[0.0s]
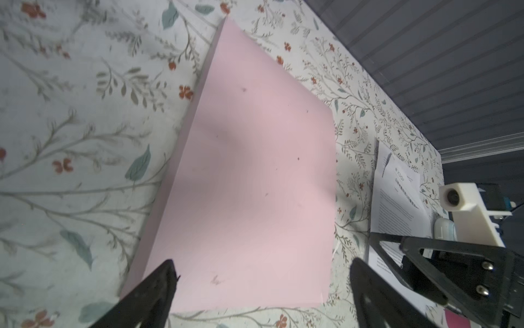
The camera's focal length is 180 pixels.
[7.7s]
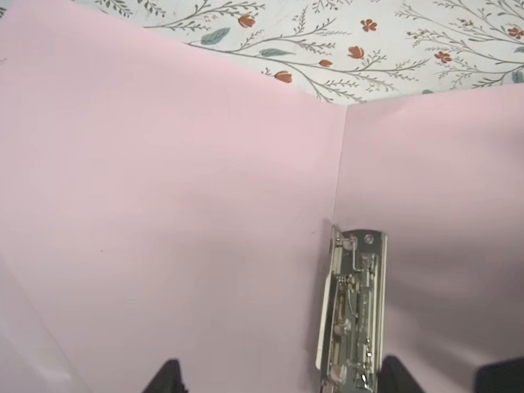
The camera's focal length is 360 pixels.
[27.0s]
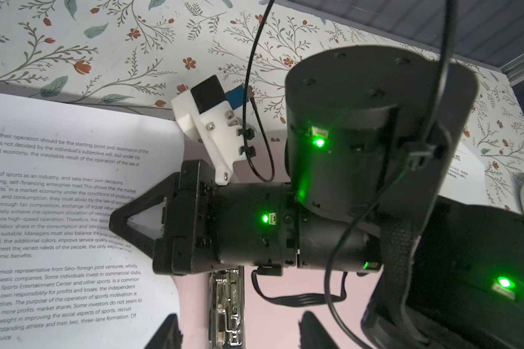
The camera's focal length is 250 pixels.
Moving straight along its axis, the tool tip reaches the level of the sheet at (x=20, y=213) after 4.7 inches.
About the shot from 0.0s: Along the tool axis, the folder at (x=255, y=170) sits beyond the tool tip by 5.1 inches.
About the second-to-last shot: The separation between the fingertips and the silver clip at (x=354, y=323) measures 4.6 inches.
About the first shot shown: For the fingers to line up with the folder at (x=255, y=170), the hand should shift 0.2 inches left.
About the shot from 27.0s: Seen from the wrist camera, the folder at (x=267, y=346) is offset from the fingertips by 1.1 inches right.
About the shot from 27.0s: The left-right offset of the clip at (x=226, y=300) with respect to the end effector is 0.4 inches left.
